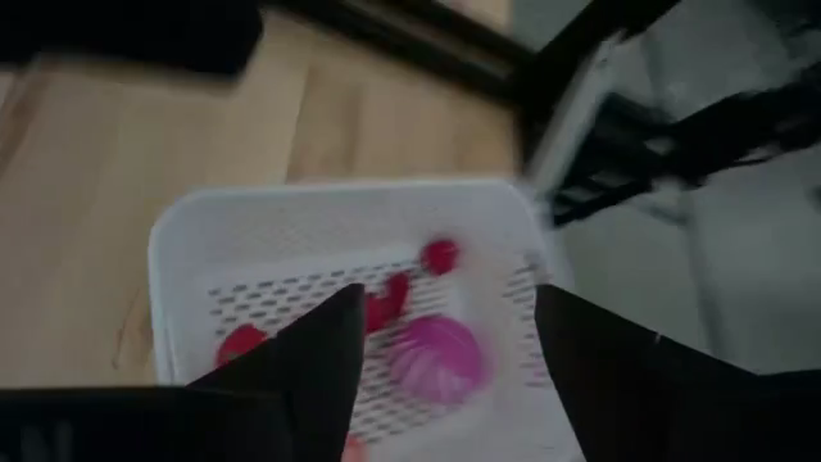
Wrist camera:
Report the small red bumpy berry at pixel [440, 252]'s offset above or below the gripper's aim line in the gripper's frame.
0.047 meters down
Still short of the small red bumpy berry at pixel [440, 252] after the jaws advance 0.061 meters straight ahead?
Yes
